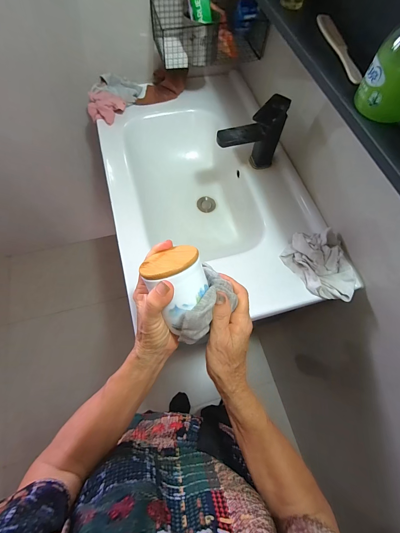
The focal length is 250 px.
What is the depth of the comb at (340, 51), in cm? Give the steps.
Opposite edges: (319, 14), (360, 82)
Actual span ~ 12.2 cm
Apparent span = sqrt((360 - 319)**2 + (82 - 14)**2) = 79 px
Distance = focal length * actual span / apparent span = 250 * 12.2 / 79 = 38.6 cm
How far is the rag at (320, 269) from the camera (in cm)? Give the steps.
Opposite edges: (294, 233), (353, 296)
Actual span ~ 18.3 cm
Apparent span = sqrt((353 - 294)**2 + (296 - 233)**2) = 86 px
Distance = focal length * actual span / apparent span = 250 * 18.3 / 86 = 53.2 cm
